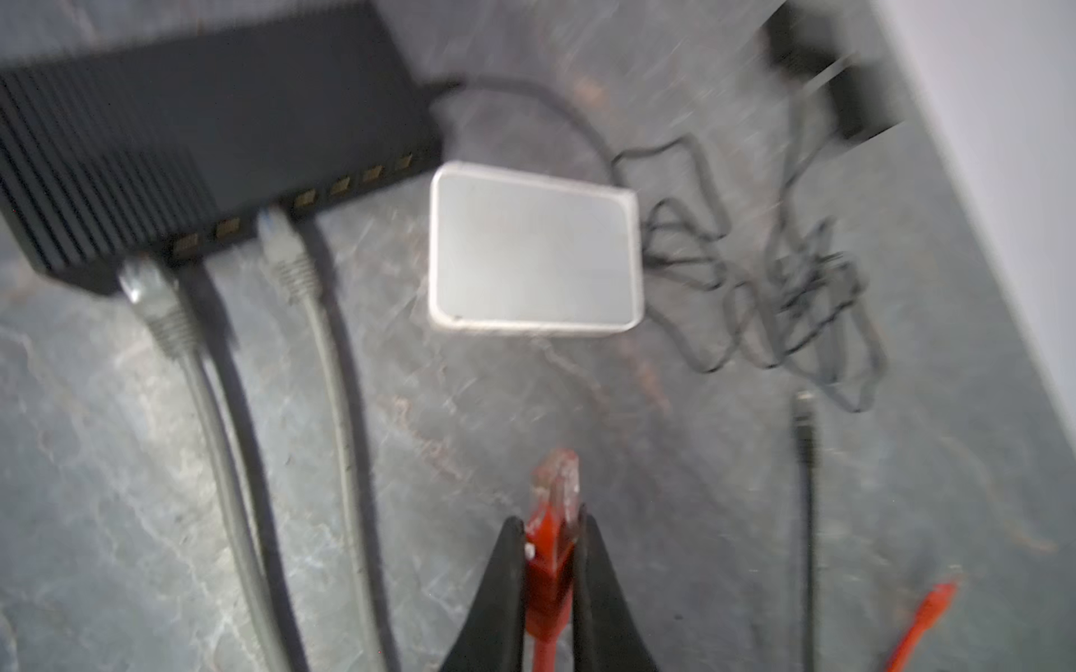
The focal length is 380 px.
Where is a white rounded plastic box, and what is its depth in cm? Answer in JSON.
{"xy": [533, 256], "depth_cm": 17.8}
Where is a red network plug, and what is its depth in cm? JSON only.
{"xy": [556, 483], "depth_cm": 8.8}
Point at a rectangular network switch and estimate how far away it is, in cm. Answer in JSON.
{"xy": [192, 116], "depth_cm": 13.7}
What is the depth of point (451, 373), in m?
0.179
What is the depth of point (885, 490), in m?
0.266
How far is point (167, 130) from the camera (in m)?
0.133
